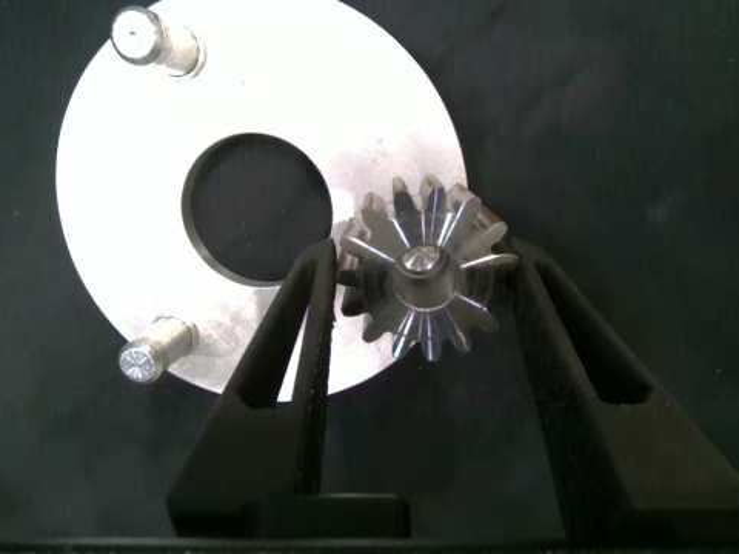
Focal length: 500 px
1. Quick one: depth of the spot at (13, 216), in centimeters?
The camera is 18.2 centimeters from the spot at (13, 216).
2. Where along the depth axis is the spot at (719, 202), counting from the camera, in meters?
It's 0.158 meters away.
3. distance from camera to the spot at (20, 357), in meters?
I'd estimate 0.197 meters.
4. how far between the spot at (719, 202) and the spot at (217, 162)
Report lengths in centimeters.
16.5 centimeters or so.
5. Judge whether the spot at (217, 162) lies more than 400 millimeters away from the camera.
Nope.
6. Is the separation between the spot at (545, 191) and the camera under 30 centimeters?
Yep.
